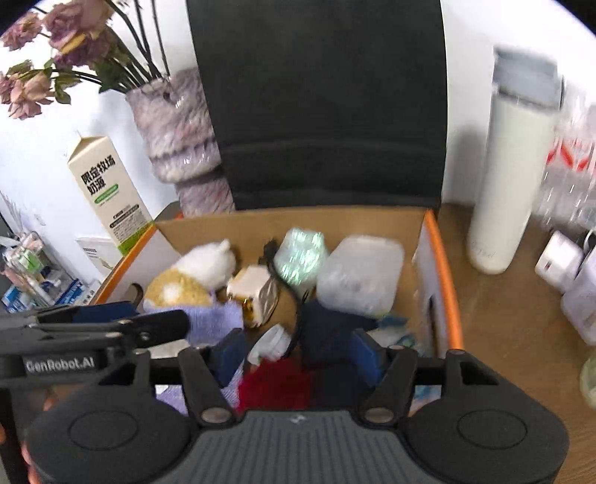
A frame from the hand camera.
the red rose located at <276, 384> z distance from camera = 181 millimetres
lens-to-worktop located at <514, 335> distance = 205 millimetres
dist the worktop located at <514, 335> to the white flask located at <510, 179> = 148 millimetres
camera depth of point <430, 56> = 160 millimetres
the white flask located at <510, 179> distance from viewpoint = 185 millimetres
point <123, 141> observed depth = 468 millimetres
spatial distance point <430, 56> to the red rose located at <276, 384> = 286 millimetres
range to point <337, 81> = 212 millimetres
